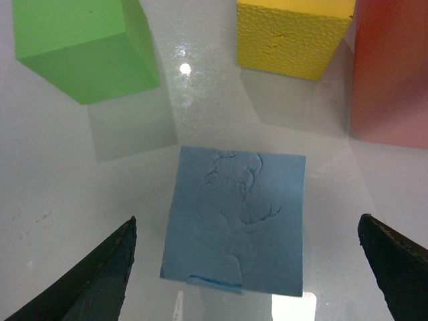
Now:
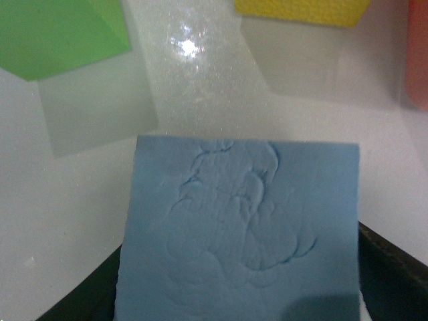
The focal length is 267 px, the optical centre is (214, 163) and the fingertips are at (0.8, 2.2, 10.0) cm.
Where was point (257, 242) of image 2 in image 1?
[248, 208]
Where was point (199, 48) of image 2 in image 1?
[210, 88]
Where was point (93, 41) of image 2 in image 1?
[136, 80]
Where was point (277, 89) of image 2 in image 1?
[265, 120]
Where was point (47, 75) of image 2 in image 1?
[96, 101]
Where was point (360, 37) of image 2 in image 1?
[323, 87]
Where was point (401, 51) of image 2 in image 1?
[349, 99]
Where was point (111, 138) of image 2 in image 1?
[142, 149]
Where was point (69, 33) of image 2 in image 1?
[123, 75]
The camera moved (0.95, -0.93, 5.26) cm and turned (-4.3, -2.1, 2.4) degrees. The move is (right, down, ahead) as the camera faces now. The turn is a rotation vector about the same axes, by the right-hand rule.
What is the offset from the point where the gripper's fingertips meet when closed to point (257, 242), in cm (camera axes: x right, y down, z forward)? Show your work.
Match in image 1: (248, 208)
Lens distortion: small
With the camera's turn undone = (248, 208) rotated by (4.3, 2.1, -2.4) degrees = (259, 186)
Parallax in y = 186 − 242 = -56 px
Pixels from centre = 186 − 163 = 23 px
Depth = (focal length × move down − pixels from centre × move ahead) ÷ parallax = (267 × (-0.93) − 23 × 5.26) ÷ (-56) = (-248.31 − 120.98) ÷ (-56) = -369.29 ÷ (-56) = 6.6 cm
Right of the camera = (x − centre x) × depth ÷ focal length = (257 − 214) × 6.6 ÷ 267 = 1.1 cm
Down from the camera = (y − centre y) × depth ÷ focal length = (242 − 163) × 6.6 ÷ 267 = 2.0 cm
Offset = (right, down, depth) − fingertips = (1.1, 2.0, 6.6) − (0.8, 2.2, 10.0) = (0.3, -0.2, -3.4) cm
Would closing now pinch that exact spot? no
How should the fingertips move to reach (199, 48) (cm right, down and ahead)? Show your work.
Match in image 1: (210, 88)
Lens distortion: small
With the camera's turn undone = (210, 88) rotated by (4.3, 2.1, -2.4) degrees = (216, 66)
Parallax in y = 66 − 48 = 18 px
Pixels from centre = 66 − 163 = -97 px
Depth = (focal length × move down − pixels from centre × move ahead) ÷ parallax = (267 × (-0.93) − (-97) × 5.26) ÷ 18 = (-248.31 − (-510.22)) ÷ 18 = 261.91 ÷ 18 = 14.6 cm
Right of the camera = (x − centre x) × depth ÷ focal length = (199 − 214) × 14.6 ÷ 267 = -0.8 cm
Down from the camera = (y − centre y) × depth ÷ focal length = (48 − 163) × 14.6 ÷ 267 = -6.3 cm
Offset = (right, down, depth) − fingertips = (-0.8, -6.3, 14.6) − (0.8, 2.2, 10.0) = (-1.6, -8.5, 4.6) cm
Would closing now pinch that exact spot? no
